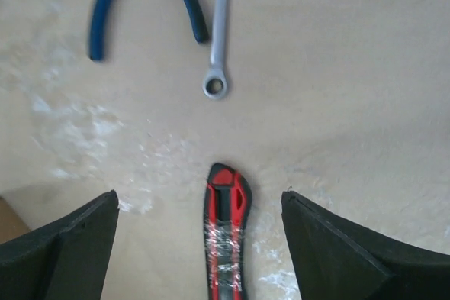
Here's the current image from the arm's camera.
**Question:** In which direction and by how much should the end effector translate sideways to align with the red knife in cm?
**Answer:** From here, 2cm to the right.

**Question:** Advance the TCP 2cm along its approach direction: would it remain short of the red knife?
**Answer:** yes

